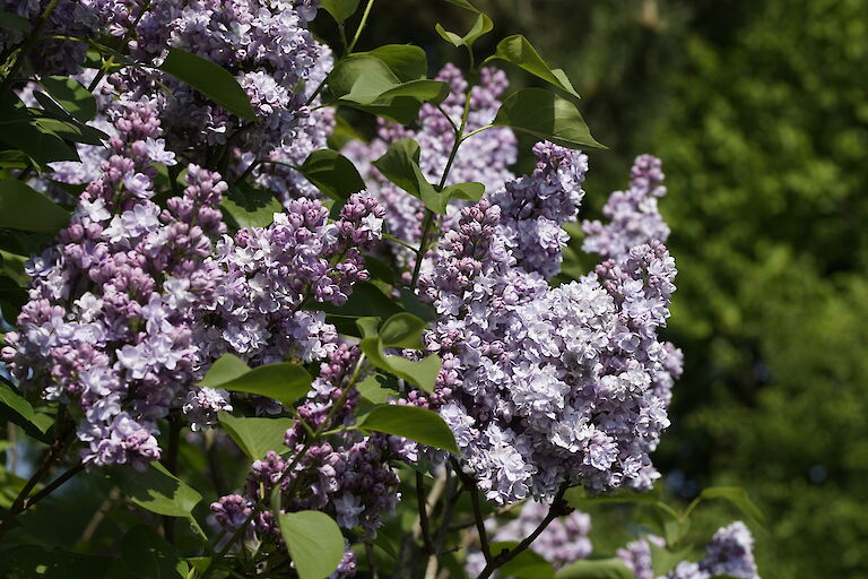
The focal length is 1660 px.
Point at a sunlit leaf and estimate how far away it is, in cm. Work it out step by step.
Pixel: (546, 118)
Opposite edges: (503, 102), (605, 147)
Apparent size = √((605 - 503)² + (147 - 102)²) = 111 px
Actual size ≈ 6.6 cm
Distance = focal length × actual size / apparent size = 1660 × 6.6 / 111 = 98.7 cm
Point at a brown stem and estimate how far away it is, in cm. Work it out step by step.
Pixel: (476, 511)
Opposite edges: (453, 458), (489, 573)
Apparent size = √((489 - 453)² + (573 - 458)²) = 121 px
Actual size ≈ 7.1 cm
Distance = focal length × actual size / apparent size = 1660 × 7.1 / 121 = 97.4 cm
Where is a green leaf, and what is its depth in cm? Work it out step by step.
Pixel: (259, 379)
Opposite edges: (206, 373), (310, 385)
Apparent size = √((310 - 206)² + (385 - 373)²) = 105 px
Actual size ≈ 5.2 cm
Distance = focal length × actual size / apparent size = 1660 × 5.2 / 105 = 82.2 cm
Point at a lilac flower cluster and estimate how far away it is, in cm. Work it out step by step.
Pixel: (548, 352)
Opposite edges: (504, 192), (589, 487)
Apparent size = √((589 - 504)² + (487 - 192)²) = 307 px
Actual size ≈ 17.6 cm
Distance = focal length × actual size / apparent size = 1660 × 17.6 / 307 = 95.2 cm
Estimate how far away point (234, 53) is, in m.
0.976
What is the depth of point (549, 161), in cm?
103.1
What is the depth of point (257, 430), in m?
0.914
